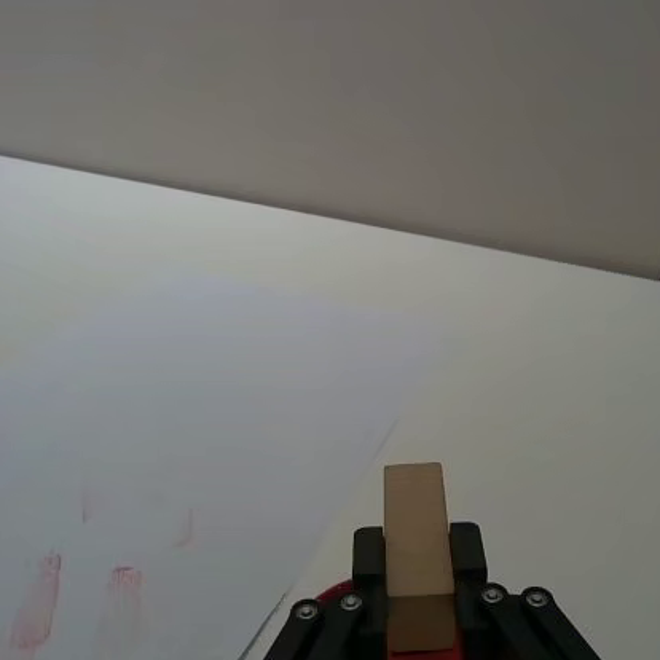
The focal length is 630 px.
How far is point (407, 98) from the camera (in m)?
0.437
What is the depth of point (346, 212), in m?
0.505
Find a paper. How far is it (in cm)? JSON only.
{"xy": [163, 415], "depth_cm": 31.3}
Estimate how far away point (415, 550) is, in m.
0.169
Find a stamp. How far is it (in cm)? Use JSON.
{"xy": [418, 550], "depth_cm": 16.9}
